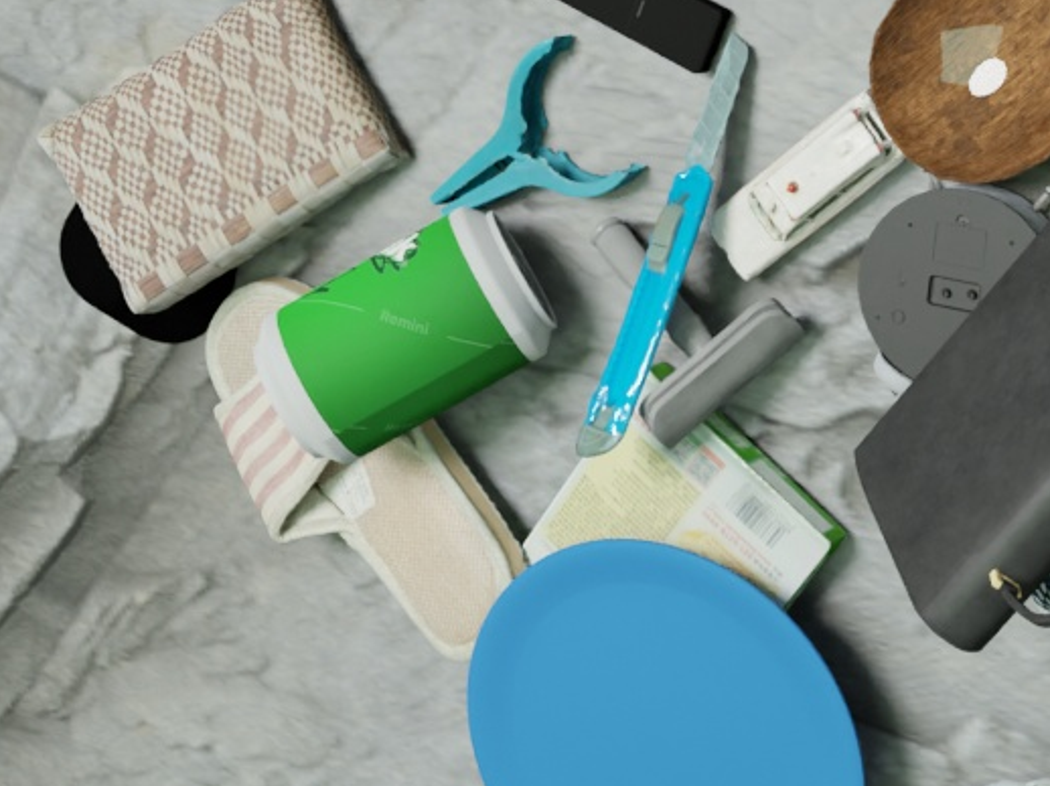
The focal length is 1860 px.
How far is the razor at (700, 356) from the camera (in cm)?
92.8
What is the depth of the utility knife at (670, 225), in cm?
89.9
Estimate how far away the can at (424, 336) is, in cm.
95.6
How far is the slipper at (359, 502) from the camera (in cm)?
103.1
